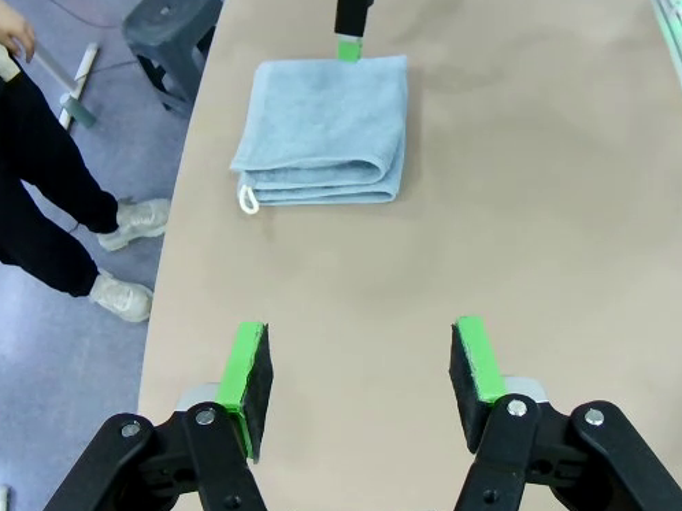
Query: how far away is the grey stool from the camera in this shot
In cm, please.
Result: 130.7 cm
Query: how wide would u say the light blue-grey towel is
In cm, please.
Result: 17.7 cm
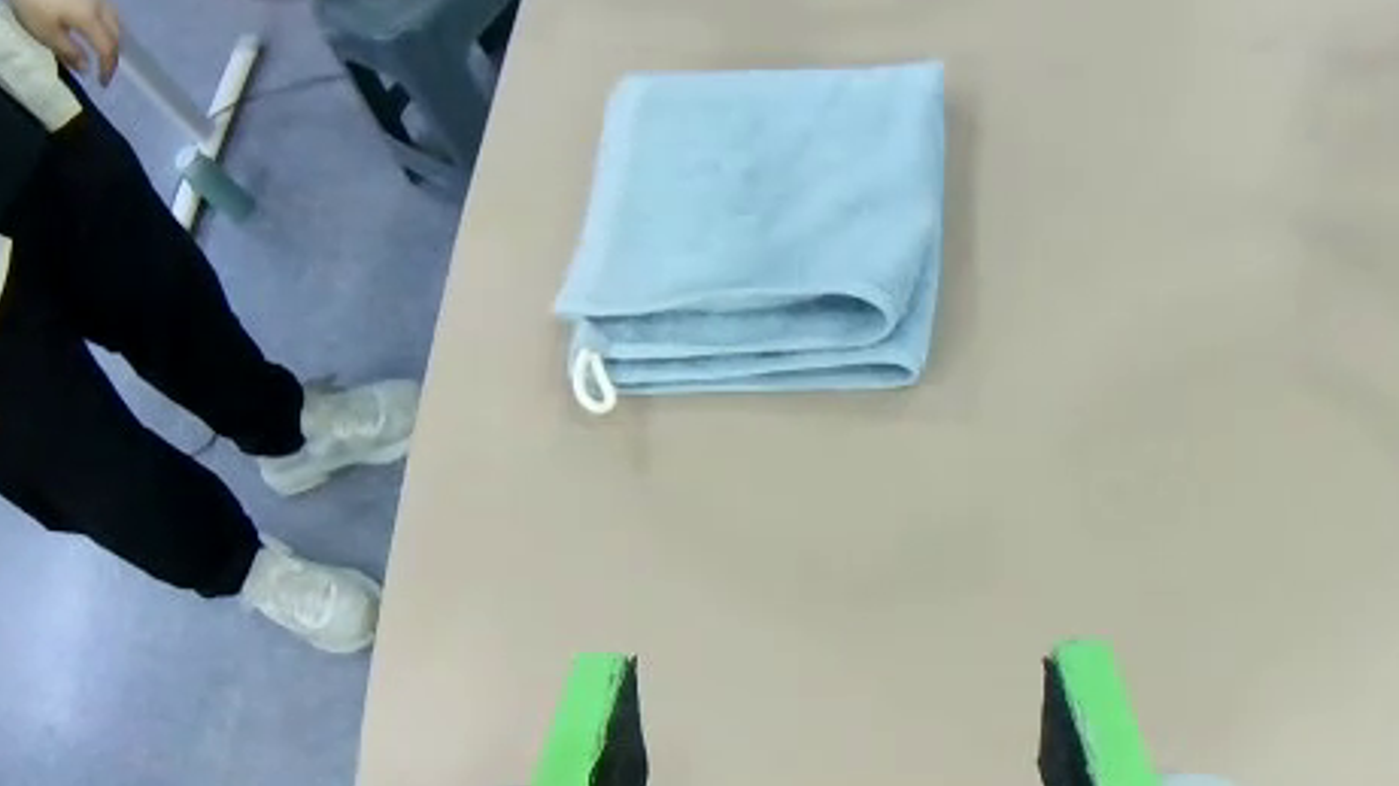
Query: how far away is the grey stool from the camera in this shot
In cm, please.
Result: 130.7 cm
